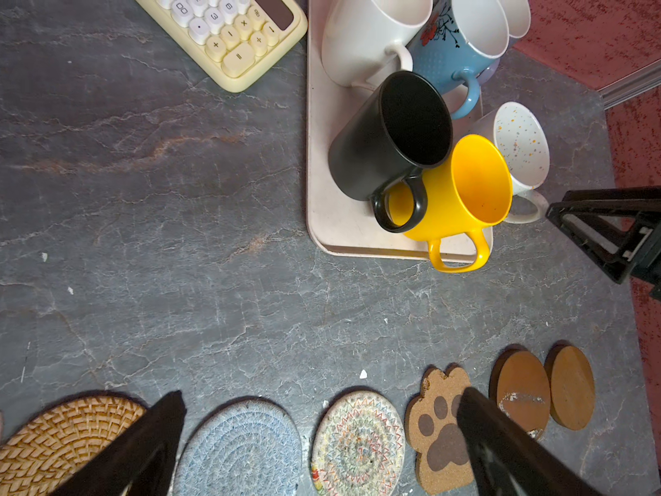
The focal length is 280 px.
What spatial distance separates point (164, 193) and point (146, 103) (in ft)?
0.256

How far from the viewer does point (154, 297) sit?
227 millimetres

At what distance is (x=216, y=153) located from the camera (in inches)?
10.33

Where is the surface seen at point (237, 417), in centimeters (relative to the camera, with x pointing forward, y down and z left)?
(23.7, 13.5, 7.9)

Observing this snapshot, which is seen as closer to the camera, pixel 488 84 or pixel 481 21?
pixel 481 21

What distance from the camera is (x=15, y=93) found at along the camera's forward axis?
20.5 cm

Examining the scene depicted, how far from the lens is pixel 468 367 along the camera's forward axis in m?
0.362

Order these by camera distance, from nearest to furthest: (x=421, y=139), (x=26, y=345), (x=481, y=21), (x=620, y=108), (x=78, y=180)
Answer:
(x=26, y=345), (x=78, y=180), (x=421, y=139), (x=481, y=21), (x=620, y=108)

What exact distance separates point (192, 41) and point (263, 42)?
2.56 inches

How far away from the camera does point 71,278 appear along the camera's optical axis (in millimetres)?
206

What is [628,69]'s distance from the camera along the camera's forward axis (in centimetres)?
58.6

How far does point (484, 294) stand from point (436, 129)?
23.4 centimetres

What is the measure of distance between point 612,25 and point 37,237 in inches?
32.53

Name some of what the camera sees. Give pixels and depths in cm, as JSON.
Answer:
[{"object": "calculator", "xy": [228, 38], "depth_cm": 25.7}]

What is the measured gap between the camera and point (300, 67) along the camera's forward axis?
0.312 meters

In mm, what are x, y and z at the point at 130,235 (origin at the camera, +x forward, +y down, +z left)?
(225, -10, 165)

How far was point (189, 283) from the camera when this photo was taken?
0.785 feet

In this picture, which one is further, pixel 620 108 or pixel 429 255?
pixel 620 108
